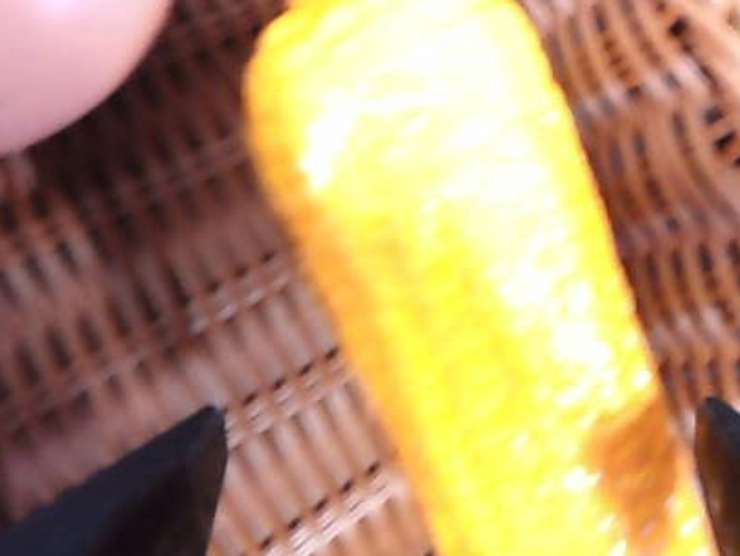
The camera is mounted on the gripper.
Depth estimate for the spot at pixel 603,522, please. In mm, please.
120 millimeters
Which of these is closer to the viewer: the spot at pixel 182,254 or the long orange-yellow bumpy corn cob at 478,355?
the long orange-yellow bumpy corn cob at 478,355
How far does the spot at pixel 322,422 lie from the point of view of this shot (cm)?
15.8 centimeters
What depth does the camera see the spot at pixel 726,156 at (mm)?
122 millimeters
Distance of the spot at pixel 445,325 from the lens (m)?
0.117 meters
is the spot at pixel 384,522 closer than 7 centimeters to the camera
nope
